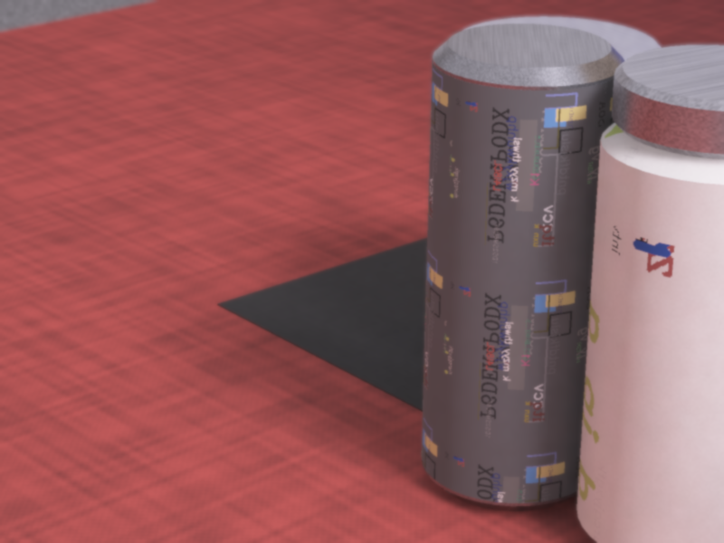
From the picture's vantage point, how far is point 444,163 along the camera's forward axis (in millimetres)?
503

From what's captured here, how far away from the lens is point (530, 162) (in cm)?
48.9

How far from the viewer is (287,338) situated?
64.4 centimetres

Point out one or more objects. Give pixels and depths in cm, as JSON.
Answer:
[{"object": "can", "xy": [511, 259], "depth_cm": 50.0}]

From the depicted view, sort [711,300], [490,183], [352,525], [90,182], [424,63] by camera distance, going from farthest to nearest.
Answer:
[424,63], [90,182], [352,525], [490,183], [711,300]

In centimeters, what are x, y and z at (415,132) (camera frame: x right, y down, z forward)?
(2.5, -6.5, 86.0)

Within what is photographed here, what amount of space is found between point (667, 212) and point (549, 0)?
65.3 cm

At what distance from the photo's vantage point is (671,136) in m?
0.454

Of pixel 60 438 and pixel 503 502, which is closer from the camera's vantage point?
pixel 503 502

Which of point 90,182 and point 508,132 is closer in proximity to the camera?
point 508,132

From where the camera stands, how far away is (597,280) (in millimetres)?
487

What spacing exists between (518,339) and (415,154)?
33.0 cm

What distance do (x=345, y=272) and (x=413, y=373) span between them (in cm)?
9.1

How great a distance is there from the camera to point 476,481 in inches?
20.85

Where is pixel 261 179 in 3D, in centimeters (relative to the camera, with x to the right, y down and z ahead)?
(-4.3, -4.0, 79.8)

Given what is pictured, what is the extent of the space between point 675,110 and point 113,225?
13.54 inches

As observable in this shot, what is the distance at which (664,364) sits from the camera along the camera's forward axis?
47.3cm

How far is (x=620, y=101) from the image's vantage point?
467 millimetres
